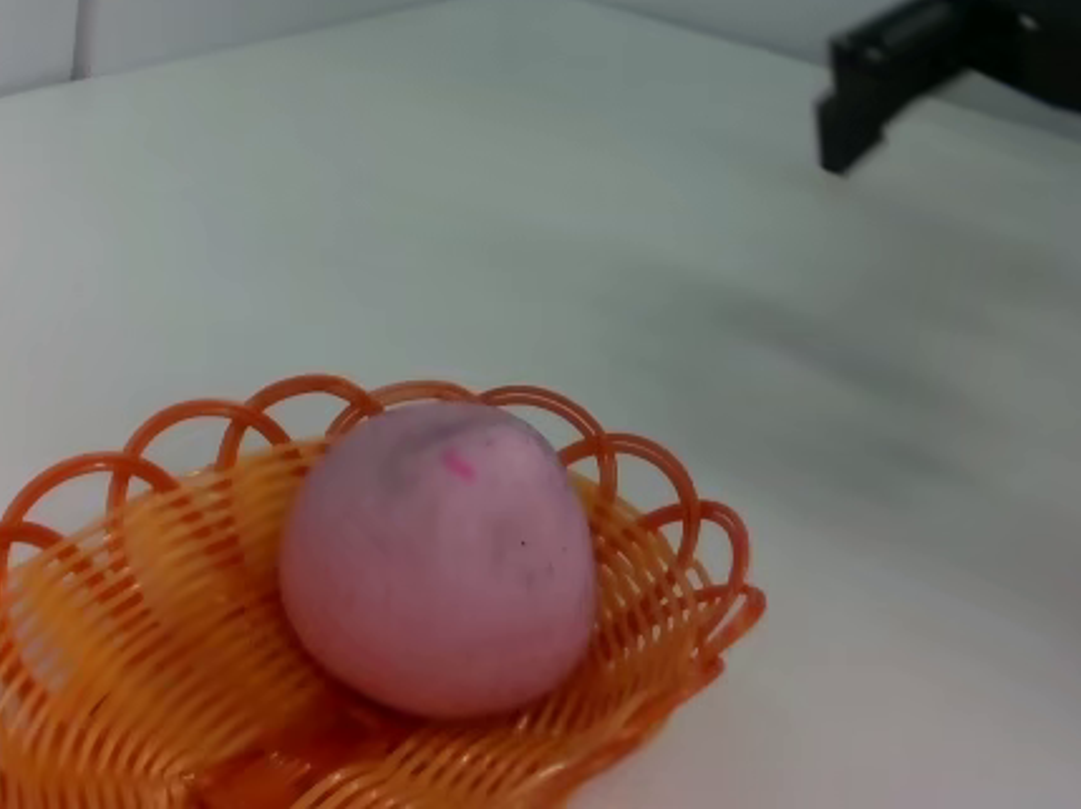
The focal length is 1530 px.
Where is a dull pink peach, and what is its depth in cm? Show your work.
Pixel: (437, 563)
Endpoints: (437, 401), (437, 717)
Apparent span = 717 - 401 = 316 px
Real span ≈ 6.2 cm
Depth = focal length × real span / apparent span = 1530 × 6.2 / 316 = 30.0 cm
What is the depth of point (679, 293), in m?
0.52
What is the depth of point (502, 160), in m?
0.62
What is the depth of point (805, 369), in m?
0.48
